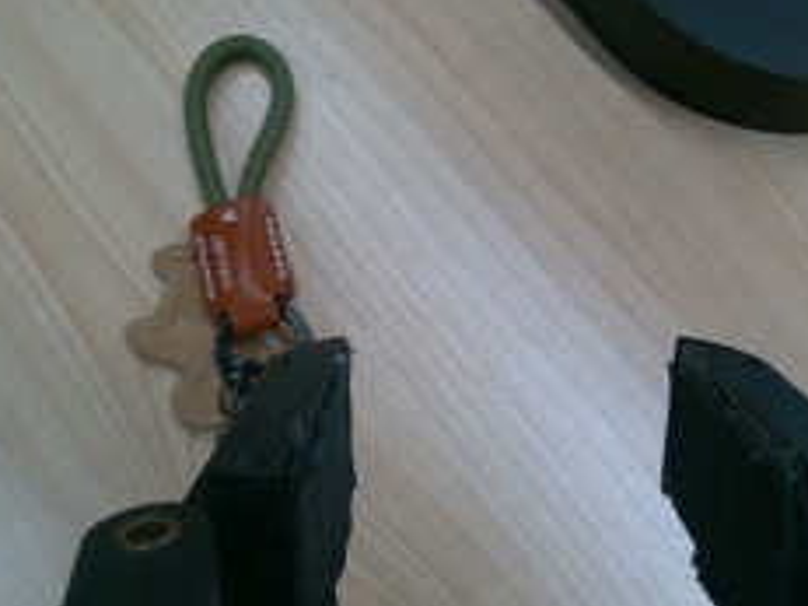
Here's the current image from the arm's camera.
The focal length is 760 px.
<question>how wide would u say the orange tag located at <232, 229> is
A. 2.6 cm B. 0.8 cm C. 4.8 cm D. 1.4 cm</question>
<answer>A. 2.6 cm</answer>
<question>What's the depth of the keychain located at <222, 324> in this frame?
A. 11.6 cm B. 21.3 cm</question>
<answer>B. 21.3 cm</answer>
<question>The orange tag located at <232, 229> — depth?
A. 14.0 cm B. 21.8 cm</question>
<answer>B. 21.8 cm</answer>
